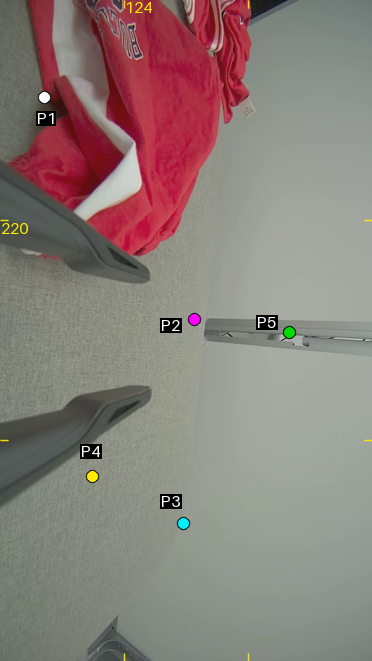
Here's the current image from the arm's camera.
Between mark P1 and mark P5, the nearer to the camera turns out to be mark P1.
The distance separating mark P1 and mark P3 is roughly 868 millimeters.
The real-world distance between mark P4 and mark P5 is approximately 551 millimeters.
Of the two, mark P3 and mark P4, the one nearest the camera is mark P4.
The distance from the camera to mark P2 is 384 millimeters.
